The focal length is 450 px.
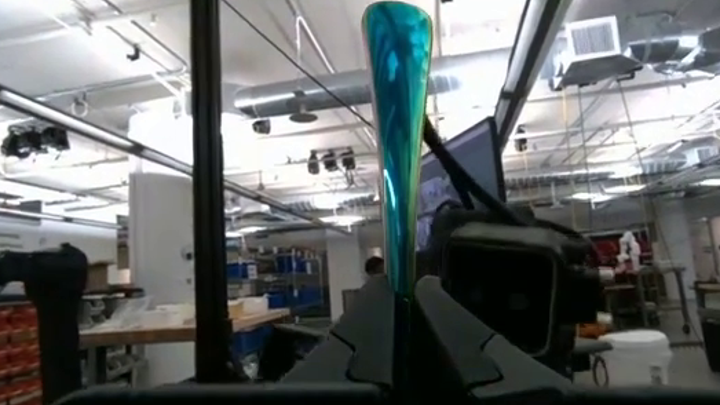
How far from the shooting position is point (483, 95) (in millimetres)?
3332

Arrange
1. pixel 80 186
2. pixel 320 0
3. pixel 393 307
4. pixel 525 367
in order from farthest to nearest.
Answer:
1. pixel 80 186
2. pixel 320 0
3. pixel 393 307
4. pixel 525 367

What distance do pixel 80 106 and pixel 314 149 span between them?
2.156m

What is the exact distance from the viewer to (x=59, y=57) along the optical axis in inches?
122.29

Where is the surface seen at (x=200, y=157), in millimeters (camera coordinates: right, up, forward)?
(-218, 61, 608)

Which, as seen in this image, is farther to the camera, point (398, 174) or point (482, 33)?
point (482, 33)

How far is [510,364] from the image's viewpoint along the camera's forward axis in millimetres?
63

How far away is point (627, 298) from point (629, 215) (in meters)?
0.947

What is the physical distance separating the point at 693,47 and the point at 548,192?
87.70 inches

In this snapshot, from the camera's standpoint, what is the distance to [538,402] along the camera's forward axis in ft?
0.148

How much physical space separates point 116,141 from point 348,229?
2489 millimetres

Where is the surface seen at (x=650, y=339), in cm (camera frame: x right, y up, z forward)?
(211.2, -99.7, 318.8)

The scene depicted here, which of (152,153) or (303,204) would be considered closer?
(152,153)

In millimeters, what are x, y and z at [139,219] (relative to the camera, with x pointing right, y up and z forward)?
(-1784, -141, 3573)

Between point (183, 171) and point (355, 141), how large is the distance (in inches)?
69.26

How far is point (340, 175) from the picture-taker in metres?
4.972

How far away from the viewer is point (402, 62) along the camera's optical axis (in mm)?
99

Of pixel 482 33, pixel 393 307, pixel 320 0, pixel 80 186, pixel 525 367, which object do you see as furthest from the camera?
pixel 80 186

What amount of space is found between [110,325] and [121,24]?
192.6cm

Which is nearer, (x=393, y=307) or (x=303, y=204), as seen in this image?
(x=393, y=307)

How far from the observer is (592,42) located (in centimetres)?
307.9

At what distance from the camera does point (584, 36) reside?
3.092 m

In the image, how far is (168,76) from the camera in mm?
3368
